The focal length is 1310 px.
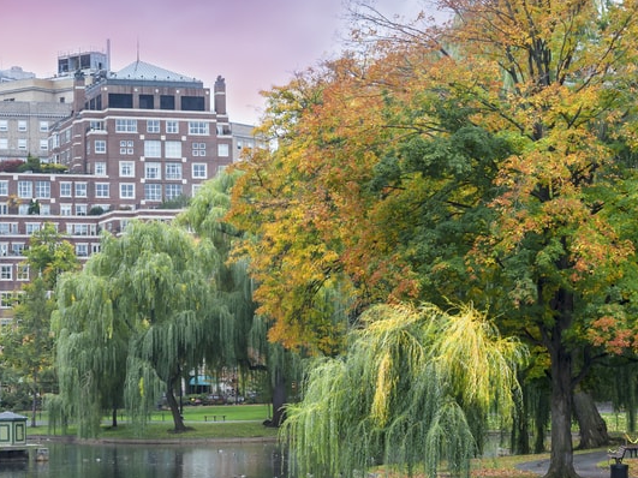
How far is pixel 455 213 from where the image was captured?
38367 millimetres

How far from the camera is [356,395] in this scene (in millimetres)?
33652

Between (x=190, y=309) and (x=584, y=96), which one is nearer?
(x=584, y=96)

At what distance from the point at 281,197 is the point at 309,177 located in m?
7.02

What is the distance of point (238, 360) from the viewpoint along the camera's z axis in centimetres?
7247

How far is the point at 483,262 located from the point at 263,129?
1486cm

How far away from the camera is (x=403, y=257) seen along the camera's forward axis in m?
36.5

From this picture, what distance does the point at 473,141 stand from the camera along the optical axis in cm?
3585

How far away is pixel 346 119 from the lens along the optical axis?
37.0 m

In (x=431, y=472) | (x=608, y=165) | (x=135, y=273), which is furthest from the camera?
(x=135, y=273)

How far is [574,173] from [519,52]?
14.4ft

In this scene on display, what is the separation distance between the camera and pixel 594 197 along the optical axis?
1440 inches

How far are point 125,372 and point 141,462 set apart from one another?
498 inches

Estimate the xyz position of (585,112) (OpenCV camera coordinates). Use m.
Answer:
(7.43, -3.54, 37.16)

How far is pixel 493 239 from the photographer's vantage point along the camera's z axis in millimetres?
35572

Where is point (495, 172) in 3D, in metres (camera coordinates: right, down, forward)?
(4.99, -1.89, 37.57)

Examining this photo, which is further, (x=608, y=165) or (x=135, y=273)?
(x=135, y=273)

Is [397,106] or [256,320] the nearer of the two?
[397,106]

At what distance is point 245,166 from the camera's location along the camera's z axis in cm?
4892

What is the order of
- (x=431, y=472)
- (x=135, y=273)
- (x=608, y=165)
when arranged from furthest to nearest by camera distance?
(x=135, y=273)
(x=608, y=165)
(x=431, y=472)

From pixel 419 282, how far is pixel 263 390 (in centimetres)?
4494

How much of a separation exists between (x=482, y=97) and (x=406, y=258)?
4.96m

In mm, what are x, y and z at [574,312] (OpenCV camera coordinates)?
(7213, 2084, 37669)
